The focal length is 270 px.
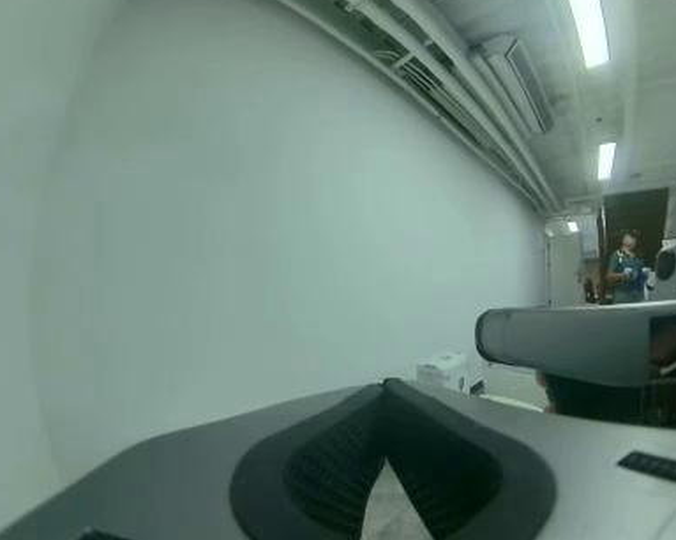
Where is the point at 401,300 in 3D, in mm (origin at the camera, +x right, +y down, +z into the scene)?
(345, 172, 1422)

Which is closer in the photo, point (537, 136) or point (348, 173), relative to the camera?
point (348, 173)

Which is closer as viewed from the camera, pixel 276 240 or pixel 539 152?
pixel 276 240

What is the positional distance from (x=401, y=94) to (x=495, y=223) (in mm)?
1544

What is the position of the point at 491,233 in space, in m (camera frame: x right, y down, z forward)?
(1.432, -0.334, 2.215)

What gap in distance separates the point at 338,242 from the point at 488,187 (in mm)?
1914

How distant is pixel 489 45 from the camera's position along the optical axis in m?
1.169

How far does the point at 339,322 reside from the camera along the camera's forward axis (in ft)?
3.884

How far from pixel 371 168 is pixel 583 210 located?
13.413ft

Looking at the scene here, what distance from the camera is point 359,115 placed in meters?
1.296

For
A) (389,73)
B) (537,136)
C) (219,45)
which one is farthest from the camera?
(537,136)

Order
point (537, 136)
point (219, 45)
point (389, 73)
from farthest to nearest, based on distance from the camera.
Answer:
point (537, 136), point (389, 73), point (219, 45)

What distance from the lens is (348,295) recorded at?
1217 millimetres

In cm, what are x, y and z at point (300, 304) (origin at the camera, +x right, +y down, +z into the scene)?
(-15.0, 13.9, 107.6)

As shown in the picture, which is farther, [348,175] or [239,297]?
[348,175]

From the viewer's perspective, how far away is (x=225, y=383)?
88.7 cm

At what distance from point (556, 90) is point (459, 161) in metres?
1.017

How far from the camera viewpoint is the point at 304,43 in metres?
1.088

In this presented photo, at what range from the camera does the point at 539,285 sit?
3228mm

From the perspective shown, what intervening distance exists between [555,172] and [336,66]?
298.1 cm

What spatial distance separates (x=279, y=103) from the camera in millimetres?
1027

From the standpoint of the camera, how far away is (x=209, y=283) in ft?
2.877

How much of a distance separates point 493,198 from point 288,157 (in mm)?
2170
